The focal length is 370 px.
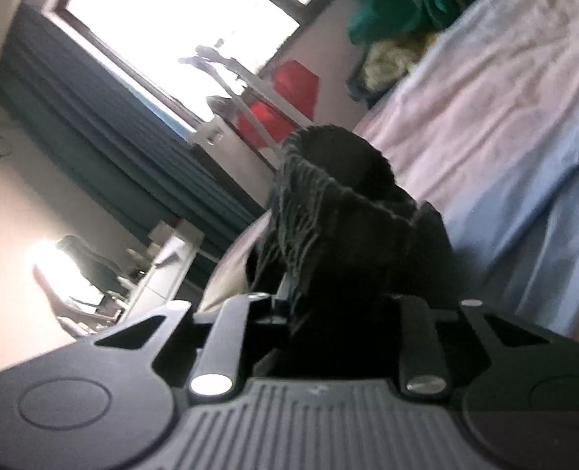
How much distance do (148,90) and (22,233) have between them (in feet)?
3.822

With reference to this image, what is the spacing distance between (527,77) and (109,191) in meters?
2.435

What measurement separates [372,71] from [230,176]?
72.3 cm

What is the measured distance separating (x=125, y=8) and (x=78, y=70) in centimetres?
47.3

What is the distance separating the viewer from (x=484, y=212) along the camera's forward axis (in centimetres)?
28.3

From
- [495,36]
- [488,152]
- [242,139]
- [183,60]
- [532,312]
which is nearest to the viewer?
[532,312]

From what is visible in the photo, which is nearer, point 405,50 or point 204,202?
point 405,50

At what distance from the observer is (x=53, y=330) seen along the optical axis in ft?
5.323

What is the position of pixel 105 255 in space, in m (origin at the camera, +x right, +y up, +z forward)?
(-1.166, -0.156, 2.135)

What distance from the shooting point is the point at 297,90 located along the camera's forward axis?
1.393 meters

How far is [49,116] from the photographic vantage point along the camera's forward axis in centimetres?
202.6

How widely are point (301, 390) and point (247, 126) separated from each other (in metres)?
1.513

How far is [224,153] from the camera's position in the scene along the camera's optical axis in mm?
1266

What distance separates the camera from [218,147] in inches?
49.73

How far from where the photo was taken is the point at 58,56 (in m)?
1.778

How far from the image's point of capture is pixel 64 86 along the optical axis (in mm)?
1893

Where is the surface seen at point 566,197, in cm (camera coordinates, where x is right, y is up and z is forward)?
(19.9, 2.2, 21.0)

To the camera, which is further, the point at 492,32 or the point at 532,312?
the point at 492,32

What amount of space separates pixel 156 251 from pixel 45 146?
1.167m

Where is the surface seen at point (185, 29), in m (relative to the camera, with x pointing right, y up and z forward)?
(-0.627, 1.156, 1.817)

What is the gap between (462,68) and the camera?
45.3 centimetres

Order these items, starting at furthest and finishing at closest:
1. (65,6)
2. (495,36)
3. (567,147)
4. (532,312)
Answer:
1. (65,6)
2. (495,36)
3. (567,147)
4. (532,312)
